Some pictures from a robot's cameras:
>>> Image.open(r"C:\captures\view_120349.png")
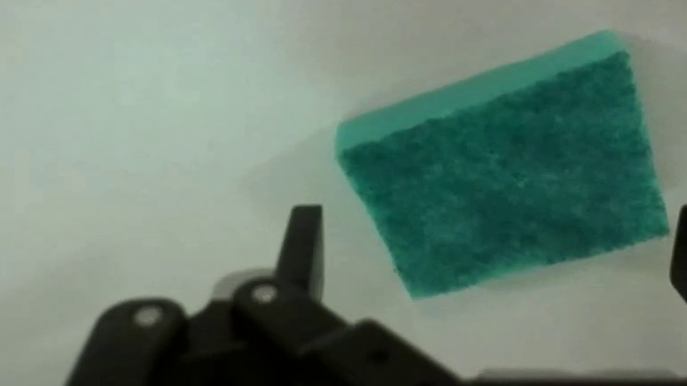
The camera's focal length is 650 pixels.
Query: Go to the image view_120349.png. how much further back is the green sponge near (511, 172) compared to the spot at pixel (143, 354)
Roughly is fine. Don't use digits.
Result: Eight centimetres
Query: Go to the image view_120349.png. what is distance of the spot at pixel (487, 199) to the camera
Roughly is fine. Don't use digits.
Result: Nineteen centimetres
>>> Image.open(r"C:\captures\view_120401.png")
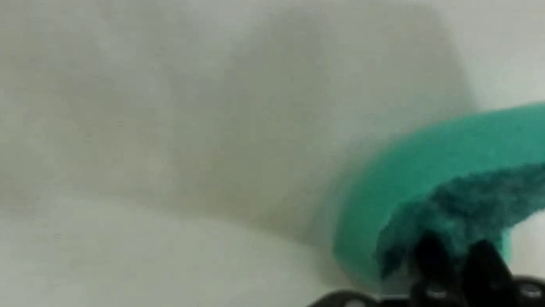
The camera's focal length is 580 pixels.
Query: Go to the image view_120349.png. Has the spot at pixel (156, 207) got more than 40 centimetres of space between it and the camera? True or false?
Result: False
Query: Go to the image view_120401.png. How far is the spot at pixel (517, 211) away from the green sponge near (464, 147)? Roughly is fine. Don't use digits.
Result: Three centimetres
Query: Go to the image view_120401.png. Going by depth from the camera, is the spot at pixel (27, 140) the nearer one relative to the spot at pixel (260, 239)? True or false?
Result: True
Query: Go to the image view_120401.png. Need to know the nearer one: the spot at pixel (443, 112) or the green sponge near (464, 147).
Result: The green sponge near (464, 147)
